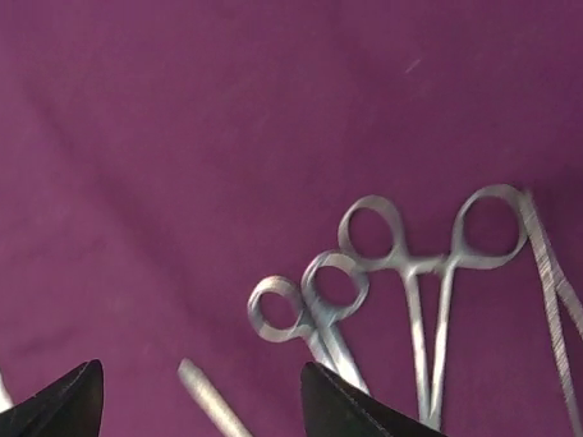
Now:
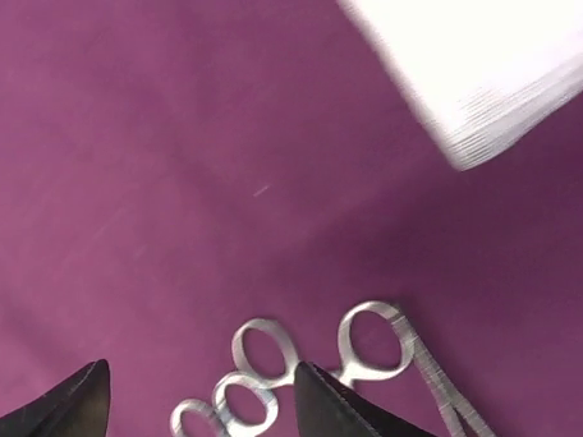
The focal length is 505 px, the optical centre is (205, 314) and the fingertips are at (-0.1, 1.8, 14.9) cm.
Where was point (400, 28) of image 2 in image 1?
out of view
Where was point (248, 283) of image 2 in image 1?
[374, 158]
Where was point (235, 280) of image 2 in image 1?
[361, 155]
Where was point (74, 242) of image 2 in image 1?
[191, 106]
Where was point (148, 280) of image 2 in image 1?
[264, 150]
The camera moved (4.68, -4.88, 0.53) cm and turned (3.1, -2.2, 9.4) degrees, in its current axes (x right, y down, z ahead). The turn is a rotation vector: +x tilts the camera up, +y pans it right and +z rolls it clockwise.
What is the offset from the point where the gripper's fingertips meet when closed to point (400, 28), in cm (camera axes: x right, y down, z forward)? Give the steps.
Same point in image 1: out of view, so can't triangulate
Estimated depth ≈ 13.5 cm
Right of the camera ≈ 5.3 cm
Down from the camera ≈ -7.8 cm
From the fingertips = (right, down, depth) - fingertips = (5.3, -7.8, 13.5) - (-0.1, 1.8, 14.9) = (5.4, -9.6, -1.4) cm
Would the fingertips close on that exact spot? no
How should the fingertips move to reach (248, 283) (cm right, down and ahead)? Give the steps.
Same point in image 1: (374, 158)
Lens distortion: small
With the camera's turn undone = (374, 158) rotated by (-3.1, 2.2, -9.4) degrees = (367, 159)
Disparity in y = 159 - 283 = -124 px
Pixels from centre = 159 - 314 = -155 px
Depth = (focal length × move down - pixels from centre × move ahead) / disparity = (505 × (-4.88) - (-155) × 0.53) / (-124) = (-2464.4 - (-82.15)) / (-124) = -2382.25 / (-124) = 19.2 cm
Right of the camera = (x - centre x) × depth / focal length = (248 - 205) × 19.2 / 505 = 1.6 cm
Down from the camera = (y - centre y) × depth / focal length = (283 - 314) × 19.2 / 505 = -1.2 cm
From the fingertips = (right, down, depth) - fingertips = (1.6, -1.2, 19.2) - (-0.1, 1.8, 14.9) = (1.7, -3.0, 4.3) cm
Would the fingertips close on that exact spot? no
